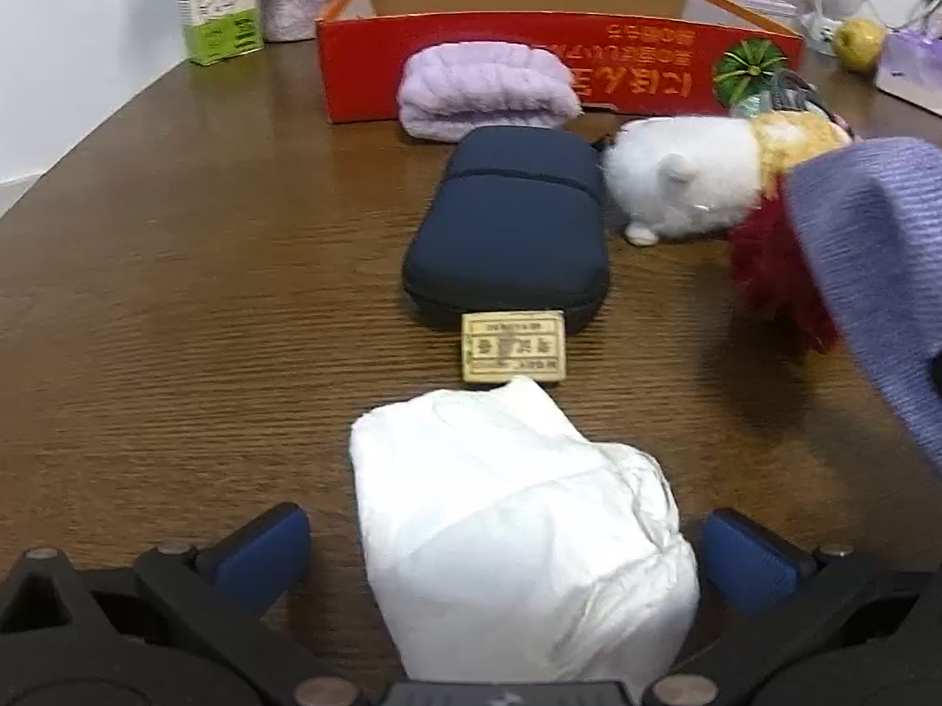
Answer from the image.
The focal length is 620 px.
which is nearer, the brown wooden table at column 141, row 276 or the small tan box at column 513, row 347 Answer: small tan box
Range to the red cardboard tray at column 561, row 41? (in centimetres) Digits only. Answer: 34
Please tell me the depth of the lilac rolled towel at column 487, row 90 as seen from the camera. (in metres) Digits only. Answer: 0.31
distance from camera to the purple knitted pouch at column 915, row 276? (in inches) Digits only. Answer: 4
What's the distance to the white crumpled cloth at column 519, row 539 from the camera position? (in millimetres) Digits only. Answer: 140
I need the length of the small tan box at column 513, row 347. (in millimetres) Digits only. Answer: 32
